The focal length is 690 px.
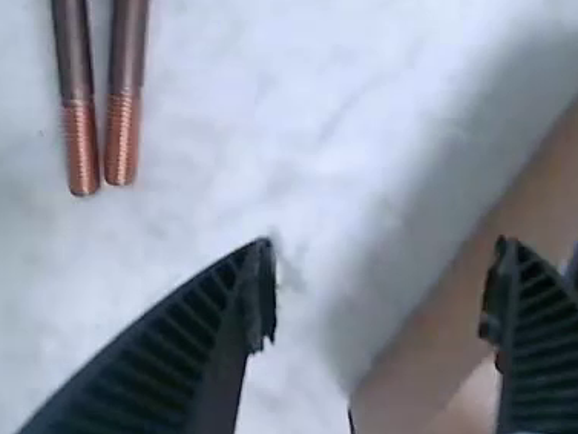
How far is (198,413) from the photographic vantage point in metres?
0.095

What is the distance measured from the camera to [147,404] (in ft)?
0.312

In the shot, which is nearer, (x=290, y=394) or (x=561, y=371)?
(x=561, y=371)

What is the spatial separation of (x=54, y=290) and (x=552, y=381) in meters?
0.175

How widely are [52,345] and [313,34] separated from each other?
0.132m

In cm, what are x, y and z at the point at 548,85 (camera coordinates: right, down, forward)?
(7.7, -3.9, 20.0)

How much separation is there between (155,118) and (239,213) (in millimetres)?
39

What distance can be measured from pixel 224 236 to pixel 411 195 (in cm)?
6.0

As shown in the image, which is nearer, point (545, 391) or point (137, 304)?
point (545, 391)

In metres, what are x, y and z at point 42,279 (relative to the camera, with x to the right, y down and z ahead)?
(-0.078, 0.020, 0.227)

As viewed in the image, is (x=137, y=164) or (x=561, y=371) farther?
(x=137, y=164)

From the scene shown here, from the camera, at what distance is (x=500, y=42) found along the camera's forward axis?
196mm

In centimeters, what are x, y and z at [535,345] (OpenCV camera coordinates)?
(3.6, 1.9, 10.0)

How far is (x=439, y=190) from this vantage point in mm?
213

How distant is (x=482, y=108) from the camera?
0.203 meters

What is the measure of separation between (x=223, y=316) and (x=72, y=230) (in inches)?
4.82

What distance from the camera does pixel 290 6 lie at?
0.639 ft

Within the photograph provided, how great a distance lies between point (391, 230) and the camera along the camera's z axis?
0.716 ft

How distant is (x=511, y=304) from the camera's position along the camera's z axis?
0.360 feet

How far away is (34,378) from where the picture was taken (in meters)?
0.240

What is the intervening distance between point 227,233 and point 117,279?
39 mm
